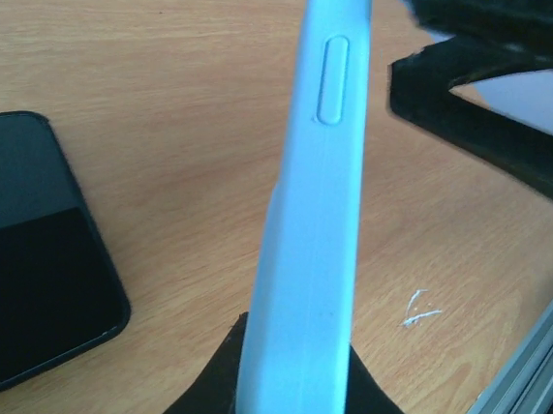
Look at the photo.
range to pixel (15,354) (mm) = 176
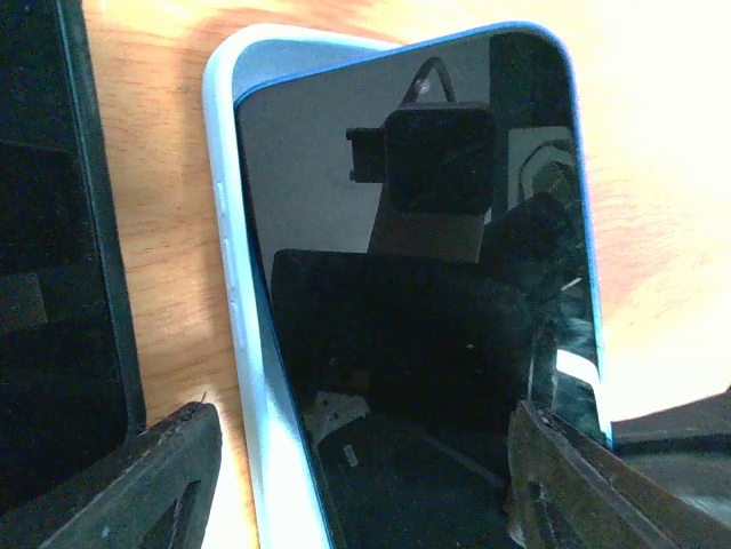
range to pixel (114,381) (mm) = 83
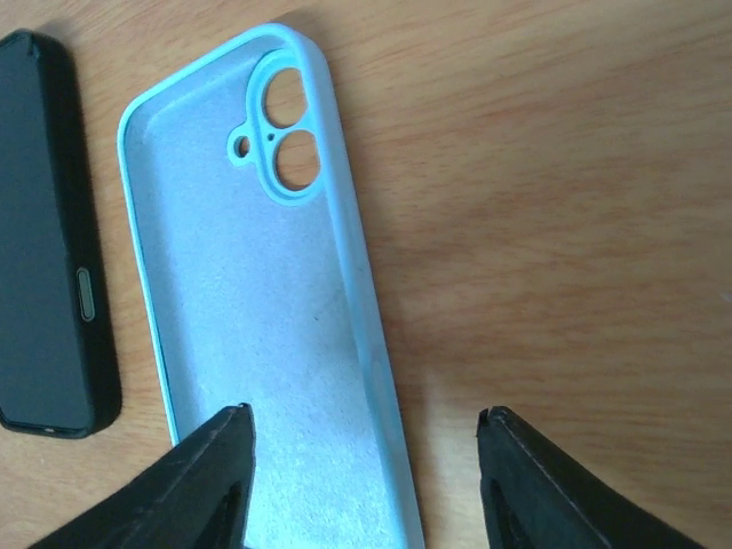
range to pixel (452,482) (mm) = 111
